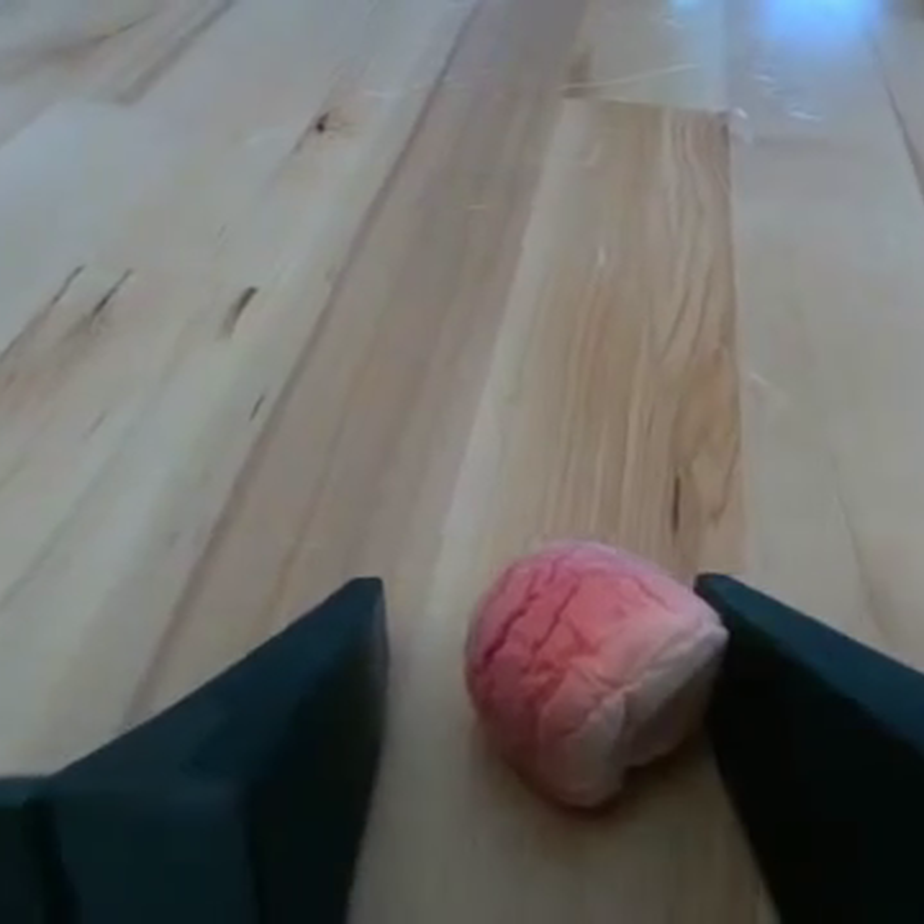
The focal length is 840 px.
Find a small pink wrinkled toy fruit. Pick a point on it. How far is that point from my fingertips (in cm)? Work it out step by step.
Where the fingertips would meet: pixel (537, 616), depth ≈ 11.0 cm
Small pink wrinkled toy fruit: pixel (596, 642), depth ≈ 8.6 cm
Ahead = object depth - fingertip depth = 8.6 - 11.0 = -2.4 cm
Right of the fingertips ≈ 0.4 cm
Down from the fingertips ≈ -0.1 cm
Distance = sqrt(ahead^2 + right^2 + down^2) = sqrt((-2.4)^2 + 0.4^2 + (-0.1)^2) = 2.4 cm
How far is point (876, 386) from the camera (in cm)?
14.5
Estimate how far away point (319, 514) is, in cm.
12.5
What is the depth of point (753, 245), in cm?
17.3
